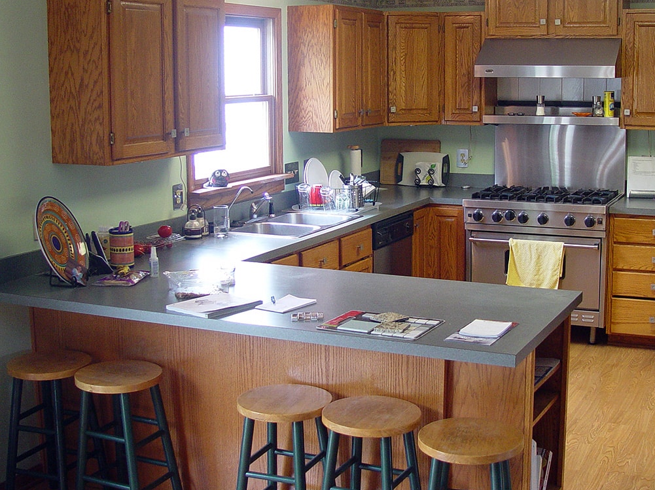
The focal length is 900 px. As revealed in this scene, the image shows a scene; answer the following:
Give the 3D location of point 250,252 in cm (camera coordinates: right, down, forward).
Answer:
(-37, 4, 435)

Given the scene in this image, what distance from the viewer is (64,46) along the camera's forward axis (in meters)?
3.78

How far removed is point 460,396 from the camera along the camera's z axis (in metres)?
3.13

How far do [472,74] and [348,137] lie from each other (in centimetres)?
99

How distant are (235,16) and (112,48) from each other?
5.12 feet

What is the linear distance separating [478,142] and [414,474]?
4016 millimetres

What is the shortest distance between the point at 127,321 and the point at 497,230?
3.01 metres

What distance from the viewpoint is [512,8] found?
5892 mm

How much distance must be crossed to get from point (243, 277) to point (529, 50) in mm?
2959

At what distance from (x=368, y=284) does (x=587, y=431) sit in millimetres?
1520

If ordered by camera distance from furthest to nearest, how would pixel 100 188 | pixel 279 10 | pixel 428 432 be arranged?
pixel 279 10 → pixel 100 188 → pixel 428 432

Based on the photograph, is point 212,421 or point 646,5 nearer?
point 212,421

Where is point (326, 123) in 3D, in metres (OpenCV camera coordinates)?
(-0.01, -0.75, 5.57)

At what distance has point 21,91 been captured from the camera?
3739 millimetres

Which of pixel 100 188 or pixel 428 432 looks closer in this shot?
pixel 428 432

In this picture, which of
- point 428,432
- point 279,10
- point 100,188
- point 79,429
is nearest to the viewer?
point 428,432

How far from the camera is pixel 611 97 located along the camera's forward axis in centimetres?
594

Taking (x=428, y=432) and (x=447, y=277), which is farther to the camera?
(x=447, y=277)

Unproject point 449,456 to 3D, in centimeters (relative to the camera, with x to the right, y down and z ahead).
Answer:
(37, 65, 276)

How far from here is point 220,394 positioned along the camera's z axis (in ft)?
11.6

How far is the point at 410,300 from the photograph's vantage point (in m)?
3.44

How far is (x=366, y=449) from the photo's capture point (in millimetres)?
3288

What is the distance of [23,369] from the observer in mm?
3538
